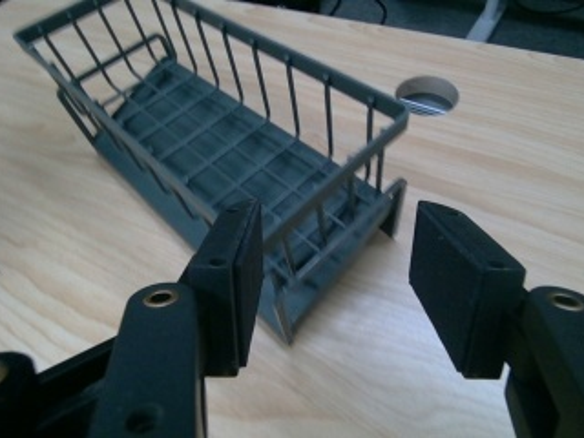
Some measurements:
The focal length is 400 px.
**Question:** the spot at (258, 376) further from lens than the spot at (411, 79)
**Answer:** No.

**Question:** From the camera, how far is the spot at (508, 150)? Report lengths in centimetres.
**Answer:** About 27.3 cm.

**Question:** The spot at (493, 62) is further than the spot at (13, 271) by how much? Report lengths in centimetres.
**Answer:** About 5.4 cm.

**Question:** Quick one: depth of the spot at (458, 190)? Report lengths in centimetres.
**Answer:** About 26.0 cm.

